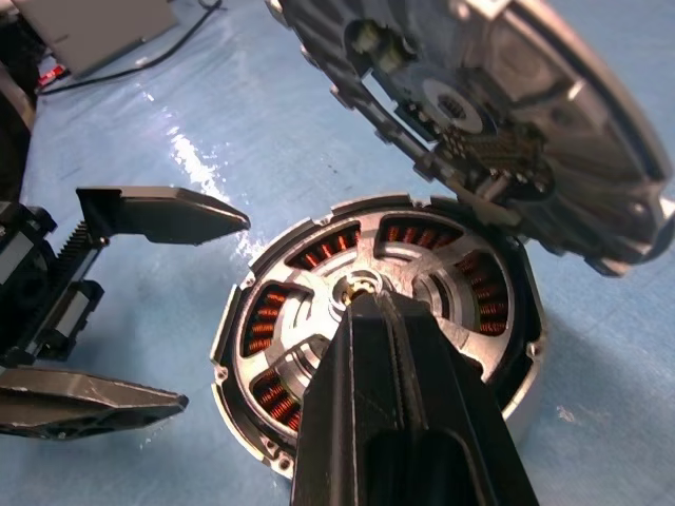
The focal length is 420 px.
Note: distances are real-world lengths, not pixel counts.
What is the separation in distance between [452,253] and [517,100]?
5.6 cm

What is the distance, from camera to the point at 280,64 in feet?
1.180

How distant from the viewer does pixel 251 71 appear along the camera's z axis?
0.371 meters

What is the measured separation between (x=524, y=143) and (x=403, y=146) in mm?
53

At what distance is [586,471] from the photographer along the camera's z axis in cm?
11.4

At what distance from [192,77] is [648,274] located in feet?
1.332

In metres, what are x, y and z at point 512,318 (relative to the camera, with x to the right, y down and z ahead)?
(0.043, 0.016, 0.101)

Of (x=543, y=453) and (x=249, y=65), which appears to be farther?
(x=249, y=65)

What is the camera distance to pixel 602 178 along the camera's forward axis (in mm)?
67

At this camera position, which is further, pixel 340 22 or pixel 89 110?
pixel 89 110

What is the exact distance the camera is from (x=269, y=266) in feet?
0.435

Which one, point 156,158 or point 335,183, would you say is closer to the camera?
point 335,183

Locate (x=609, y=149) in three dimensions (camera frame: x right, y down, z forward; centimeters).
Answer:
(4.1, -1.6, 6.1)

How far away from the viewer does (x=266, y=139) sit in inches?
11.15

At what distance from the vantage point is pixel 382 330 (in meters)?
0.077

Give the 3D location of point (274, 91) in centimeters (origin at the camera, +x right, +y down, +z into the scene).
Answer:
(-4.6, -13.0, 33.0)

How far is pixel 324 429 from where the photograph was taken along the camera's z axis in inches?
2.39

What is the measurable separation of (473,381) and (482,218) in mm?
58

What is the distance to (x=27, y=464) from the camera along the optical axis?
0.564 ft

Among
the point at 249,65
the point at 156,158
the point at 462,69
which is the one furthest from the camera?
the point at 249,65

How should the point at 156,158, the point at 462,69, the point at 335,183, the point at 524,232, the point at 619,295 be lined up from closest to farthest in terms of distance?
1. the point at 462,69
2. the point at 524,232
3. the point at 619,295
4. the point at 335,183
5. the point at 156,158

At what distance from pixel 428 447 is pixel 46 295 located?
164mm

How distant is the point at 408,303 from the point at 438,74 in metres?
0.046
